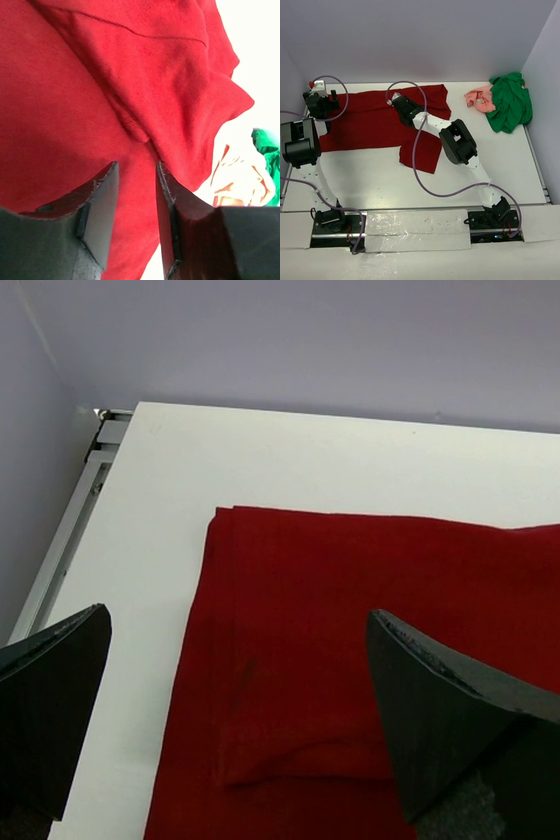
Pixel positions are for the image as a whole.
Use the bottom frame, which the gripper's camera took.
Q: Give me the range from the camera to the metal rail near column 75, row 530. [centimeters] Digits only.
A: 29.2
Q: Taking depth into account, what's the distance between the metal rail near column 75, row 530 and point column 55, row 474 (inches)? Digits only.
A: 1.8
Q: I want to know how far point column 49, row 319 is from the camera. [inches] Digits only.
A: 10.8
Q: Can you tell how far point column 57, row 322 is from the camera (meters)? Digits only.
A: 0.276
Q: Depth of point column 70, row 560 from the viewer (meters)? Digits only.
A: 0.281
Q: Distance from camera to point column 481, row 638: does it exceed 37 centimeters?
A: Nope
